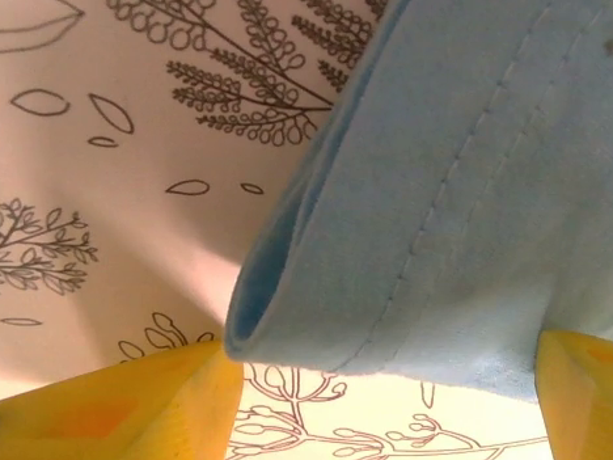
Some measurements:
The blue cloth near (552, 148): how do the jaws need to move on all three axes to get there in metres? right by 0.022, up by 0.044, back by 0.006
